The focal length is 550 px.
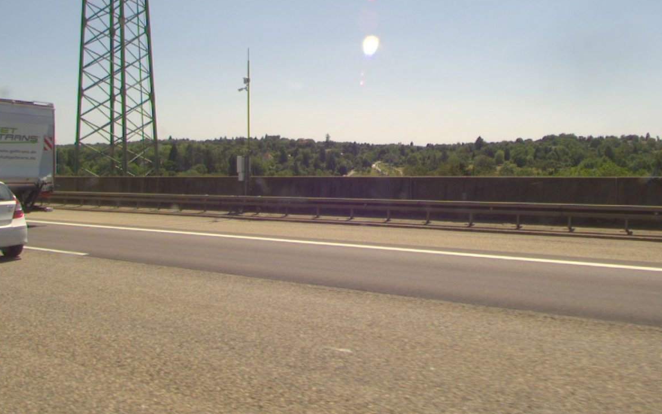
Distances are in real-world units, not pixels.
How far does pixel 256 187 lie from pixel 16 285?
44.6 feet

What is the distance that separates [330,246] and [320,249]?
2.13ft

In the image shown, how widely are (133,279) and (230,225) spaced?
356 inches

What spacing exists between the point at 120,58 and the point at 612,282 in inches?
2685

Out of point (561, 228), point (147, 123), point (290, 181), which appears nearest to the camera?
point (561, 228)

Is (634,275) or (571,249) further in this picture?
(571,249)

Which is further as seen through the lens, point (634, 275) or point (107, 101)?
point (107, 101)

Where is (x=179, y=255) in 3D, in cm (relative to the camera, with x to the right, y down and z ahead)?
(-291, 88, 1076)

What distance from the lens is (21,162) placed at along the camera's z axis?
1667 centimetres

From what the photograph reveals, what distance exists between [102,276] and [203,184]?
14518 millimetres

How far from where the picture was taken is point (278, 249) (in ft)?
38.0

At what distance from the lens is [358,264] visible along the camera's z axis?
9610mm

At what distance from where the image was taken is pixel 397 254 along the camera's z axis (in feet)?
36.0

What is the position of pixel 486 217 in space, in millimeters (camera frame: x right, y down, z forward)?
(4651, 294, 16442)

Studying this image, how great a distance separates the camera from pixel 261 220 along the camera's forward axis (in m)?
18.9

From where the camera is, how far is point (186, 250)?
11.5 metres

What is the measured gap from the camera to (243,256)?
10.6 metres

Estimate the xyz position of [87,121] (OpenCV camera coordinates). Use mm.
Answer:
(-27699, -9382, 63482)

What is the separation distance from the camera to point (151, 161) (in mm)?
67039

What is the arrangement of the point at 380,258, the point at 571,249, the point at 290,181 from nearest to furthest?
the point at 380,258 < the point at 571,249 < the point at 290,181

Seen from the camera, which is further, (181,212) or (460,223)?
(181,212)

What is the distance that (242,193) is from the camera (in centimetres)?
2177

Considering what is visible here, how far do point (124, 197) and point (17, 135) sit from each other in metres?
7.55
